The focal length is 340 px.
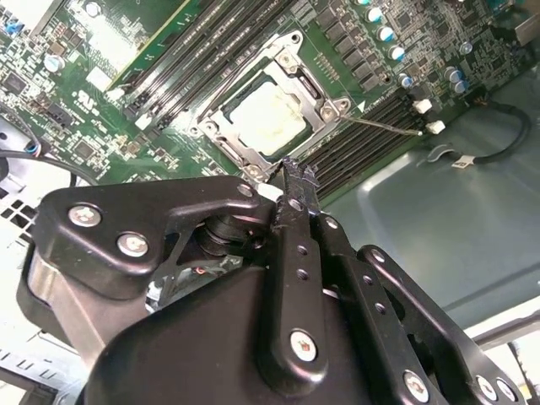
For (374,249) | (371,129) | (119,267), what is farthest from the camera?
(371,129)

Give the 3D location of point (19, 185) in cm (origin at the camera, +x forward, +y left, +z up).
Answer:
(28.3, 21.2, 1.3)

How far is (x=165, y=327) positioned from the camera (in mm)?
60

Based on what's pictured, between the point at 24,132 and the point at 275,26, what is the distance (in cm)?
19.7

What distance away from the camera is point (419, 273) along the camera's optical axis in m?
0.187

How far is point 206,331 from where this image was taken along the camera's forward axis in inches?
2.51

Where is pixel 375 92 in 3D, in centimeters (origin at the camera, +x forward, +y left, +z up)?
(23.2, -7.4, 7.5)

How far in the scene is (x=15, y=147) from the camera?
26.2 cm

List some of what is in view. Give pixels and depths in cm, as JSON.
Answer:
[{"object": "cpu", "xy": [268, 116], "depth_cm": 23.2}, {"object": "thin silver lever rod", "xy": [380, 124], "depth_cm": 24.1}]

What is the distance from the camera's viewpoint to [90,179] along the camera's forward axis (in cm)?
25.3

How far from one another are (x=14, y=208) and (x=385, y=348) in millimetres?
309

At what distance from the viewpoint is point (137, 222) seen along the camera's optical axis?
0.076 meters

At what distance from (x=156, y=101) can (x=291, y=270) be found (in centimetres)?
18.7

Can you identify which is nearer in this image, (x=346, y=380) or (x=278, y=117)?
(x=346, y=380)

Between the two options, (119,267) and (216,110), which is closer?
(119,267)

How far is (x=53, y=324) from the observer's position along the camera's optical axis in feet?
0.246

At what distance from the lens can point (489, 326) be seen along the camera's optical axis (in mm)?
138

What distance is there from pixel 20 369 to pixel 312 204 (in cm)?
28.4
